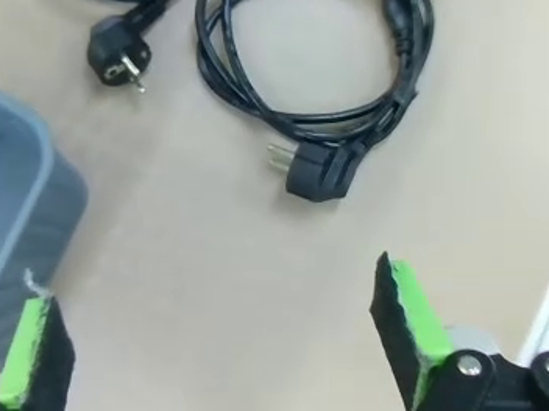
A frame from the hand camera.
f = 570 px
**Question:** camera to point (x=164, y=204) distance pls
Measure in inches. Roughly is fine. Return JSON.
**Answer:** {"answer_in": 14}

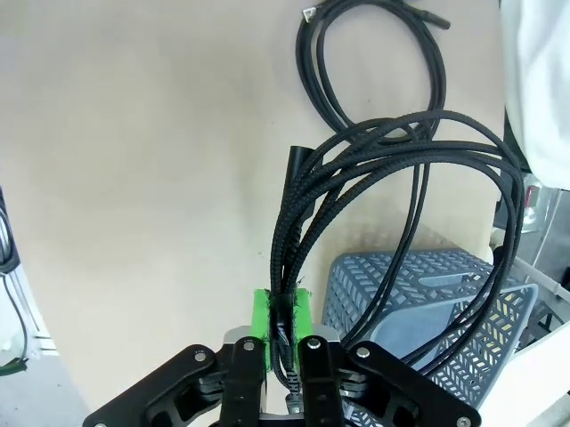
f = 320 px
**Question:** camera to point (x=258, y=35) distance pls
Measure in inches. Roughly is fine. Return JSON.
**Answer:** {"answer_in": 10}

